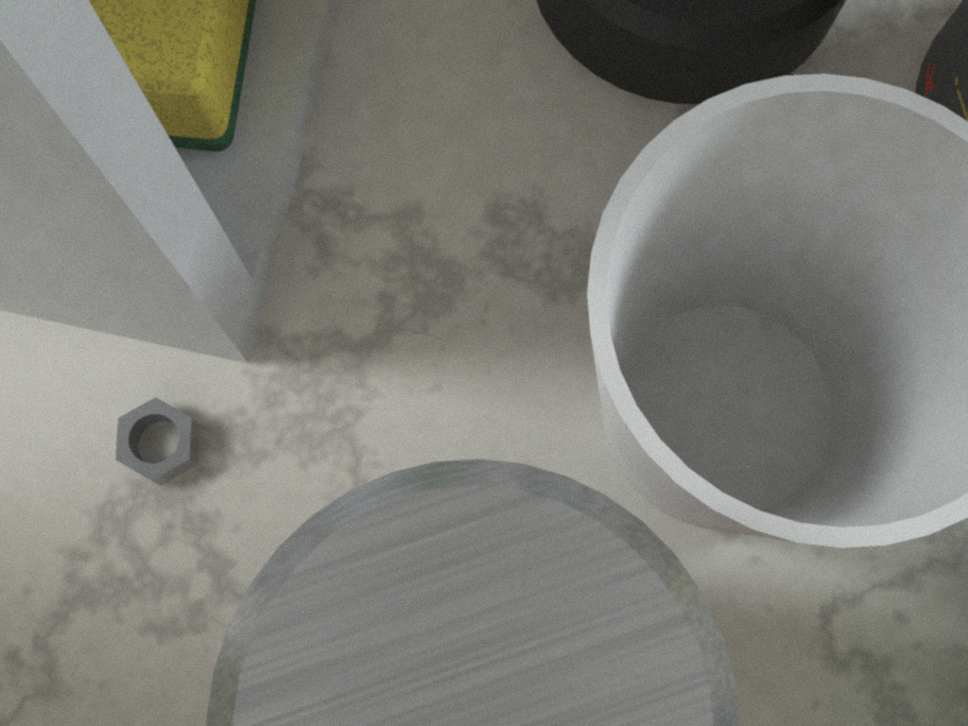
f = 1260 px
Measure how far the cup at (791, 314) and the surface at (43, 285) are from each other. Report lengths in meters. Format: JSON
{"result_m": 0.159}
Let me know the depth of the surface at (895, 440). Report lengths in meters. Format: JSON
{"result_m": 0.243}
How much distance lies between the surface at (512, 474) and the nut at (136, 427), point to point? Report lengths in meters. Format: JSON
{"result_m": 0.142}
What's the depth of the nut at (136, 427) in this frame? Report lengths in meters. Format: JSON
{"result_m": 0.278}
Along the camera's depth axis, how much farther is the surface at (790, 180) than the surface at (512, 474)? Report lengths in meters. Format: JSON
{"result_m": 0.071}
